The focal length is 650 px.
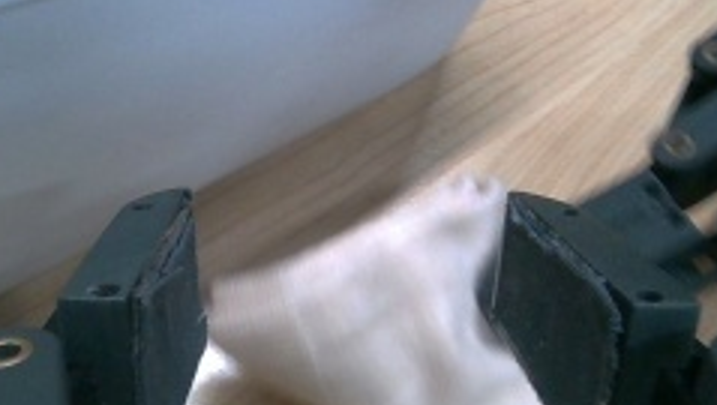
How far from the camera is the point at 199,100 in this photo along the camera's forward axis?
12.3 cm

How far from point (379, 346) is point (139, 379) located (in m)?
0.049

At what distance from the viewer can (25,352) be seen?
65mm

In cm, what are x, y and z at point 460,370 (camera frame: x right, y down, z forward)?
(1.7, 2.9, 11.0)

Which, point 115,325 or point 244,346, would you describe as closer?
point 115,325

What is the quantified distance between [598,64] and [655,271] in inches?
7.05

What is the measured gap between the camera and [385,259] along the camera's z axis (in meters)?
0.112

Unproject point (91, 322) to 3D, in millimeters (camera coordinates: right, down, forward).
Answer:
(-30, 13, 69)

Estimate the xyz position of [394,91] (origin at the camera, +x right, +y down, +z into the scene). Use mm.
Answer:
(10, -33, 202)

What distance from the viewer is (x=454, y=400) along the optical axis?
111mm

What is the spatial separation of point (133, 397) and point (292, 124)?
0.103 metres

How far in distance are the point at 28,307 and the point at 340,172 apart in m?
0.085

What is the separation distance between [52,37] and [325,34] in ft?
0.215

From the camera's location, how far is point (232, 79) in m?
0.126

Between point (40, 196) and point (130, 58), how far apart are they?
0.103ft

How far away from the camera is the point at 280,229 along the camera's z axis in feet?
0.529

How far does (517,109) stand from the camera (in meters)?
0.214

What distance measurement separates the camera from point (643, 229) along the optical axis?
12.3 cm

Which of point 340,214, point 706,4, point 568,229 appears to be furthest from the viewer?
point 706,4

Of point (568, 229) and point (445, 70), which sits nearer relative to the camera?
point (568, 229)

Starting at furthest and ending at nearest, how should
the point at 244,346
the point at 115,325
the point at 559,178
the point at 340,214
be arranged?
1. the point at 559,178
2. the point at 340,214
3. the point at 244,346
4. the point at 115,325

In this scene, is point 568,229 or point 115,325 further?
point 568,229

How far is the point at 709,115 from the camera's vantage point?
5.17 inches
